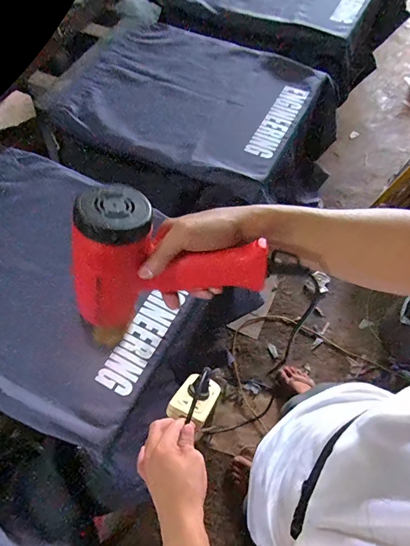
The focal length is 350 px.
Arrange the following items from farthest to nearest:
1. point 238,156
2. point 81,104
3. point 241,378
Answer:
point 241,378 > point 81,104 > point 238,156

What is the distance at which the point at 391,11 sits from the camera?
105.6cm

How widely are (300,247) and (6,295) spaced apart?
535 mm

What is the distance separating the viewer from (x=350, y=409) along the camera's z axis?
46.4 centimetres

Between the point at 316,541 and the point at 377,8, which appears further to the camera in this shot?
the point at 377,8

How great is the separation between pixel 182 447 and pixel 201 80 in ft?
2.64

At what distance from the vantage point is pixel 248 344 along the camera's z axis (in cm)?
149.6

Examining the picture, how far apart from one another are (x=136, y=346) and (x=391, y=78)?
2.42 m

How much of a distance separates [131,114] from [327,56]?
59.3 cm

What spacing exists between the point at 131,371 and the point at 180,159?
1.523ft

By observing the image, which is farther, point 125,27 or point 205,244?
point 125,27

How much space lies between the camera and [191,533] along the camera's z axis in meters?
0.37

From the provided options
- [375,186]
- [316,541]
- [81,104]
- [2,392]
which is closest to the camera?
[316,541]

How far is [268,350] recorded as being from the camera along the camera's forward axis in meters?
1.49

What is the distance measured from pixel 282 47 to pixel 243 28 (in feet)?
0.42

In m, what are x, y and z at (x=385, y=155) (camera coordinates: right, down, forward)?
(0.958, -0.625, 1.862)

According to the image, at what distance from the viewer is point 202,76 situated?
862 millimetres

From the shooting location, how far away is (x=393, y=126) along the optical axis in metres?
2.01

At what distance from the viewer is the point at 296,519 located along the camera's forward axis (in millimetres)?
387

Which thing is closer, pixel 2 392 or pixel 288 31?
pixel 2 392

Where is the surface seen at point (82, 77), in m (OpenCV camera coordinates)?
(-0.314, -0.502, 0.901)

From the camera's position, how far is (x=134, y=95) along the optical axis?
2.823 feet

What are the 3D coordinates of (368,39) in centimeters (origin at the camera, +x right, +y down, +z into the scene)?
(49.0, -70.0, 105.2)
